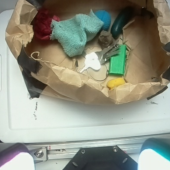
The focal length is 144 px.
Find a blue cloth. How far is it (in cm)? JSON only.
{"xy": [75, 31], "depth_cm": 26.5}
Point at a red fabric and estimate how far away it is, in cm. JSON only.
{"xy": [42, 24], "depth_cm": 25.9}
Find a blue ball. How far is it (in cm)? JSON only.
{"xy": [102, 17], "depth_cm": 26.5}
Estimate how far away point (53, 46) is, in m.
0.295
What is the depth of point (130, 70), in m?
0.292
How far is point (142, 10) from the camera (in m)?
0.289
